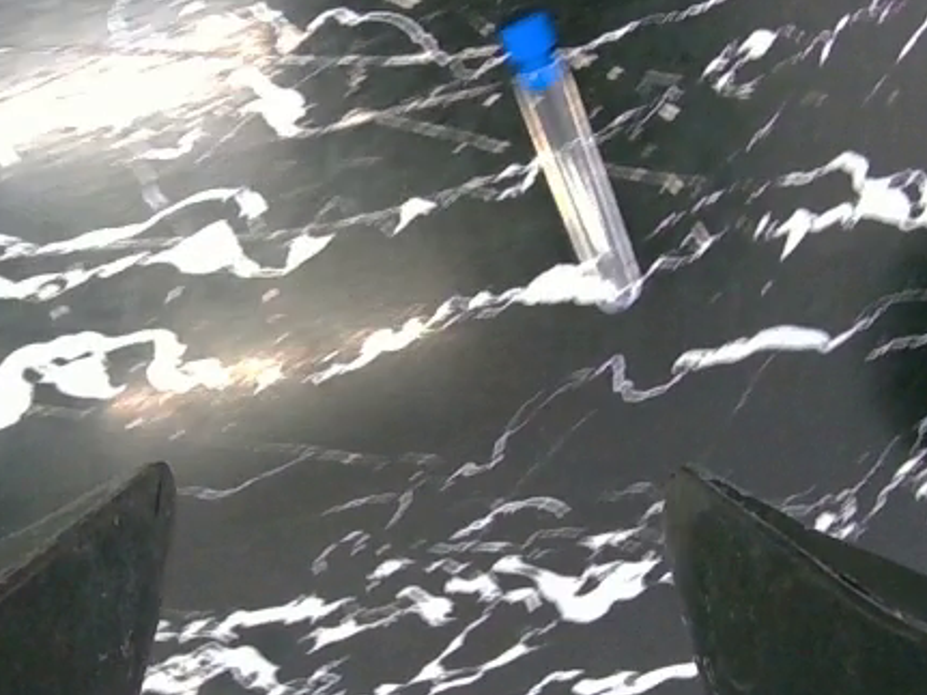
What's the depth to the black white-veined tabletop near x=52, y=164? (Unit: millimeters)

Somewhere near 239mm.

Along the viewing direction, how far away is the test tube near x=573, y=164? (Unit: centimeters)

It's about 24cm away.

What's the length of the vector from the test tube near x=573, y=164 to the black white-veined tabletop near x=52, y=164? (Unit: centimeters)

About 15cm.

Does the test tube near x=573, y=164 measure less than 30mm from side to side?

yes

